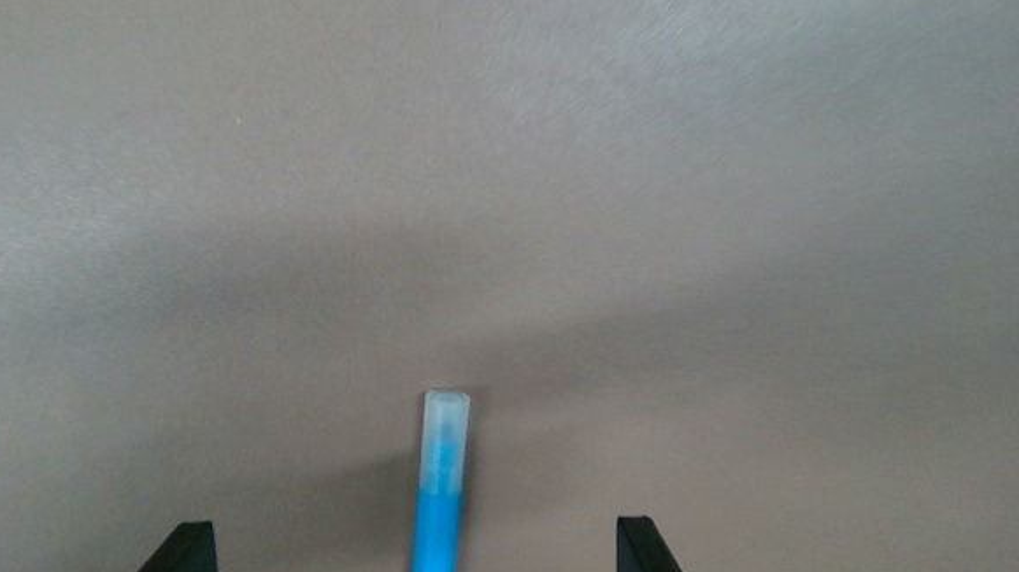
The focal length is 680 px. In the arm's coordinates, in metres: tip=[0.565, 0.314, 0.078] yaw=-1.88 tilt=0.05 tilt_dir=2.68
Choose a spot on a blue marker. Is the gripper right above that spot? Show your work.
Blue marker: at (448, 407)
Where the gripper would land: (430, 415)
Gap right in the picture ≈ 0.007 m
Gap up in the picture ≈ 0.002 m
Picture right, in the arm's axes = (cos(yaw), sin(yaw)) = (cos(-1.88), sin(-1.88)) = (-0.304, -0.953)
Picture up, in the arm's axes = (-sin(yaw), cos(yaw)) = (0.953, -0.304)
Move = gap right · picture right + gap up · picture up = 0.007 · (-0.304, -0.953) + 0.002 · (0.953, -0.304) = (0.000, -0.007) m
Target = tip + move = (0.565, 0.314) + (0.000, -0.007) = (0.565, 0.307) m
Length of the move = √(0.000² + (-0.007)²) = 0.007 m
Lined up (within 0.02 m)? 0.007 < 0.02, so yes
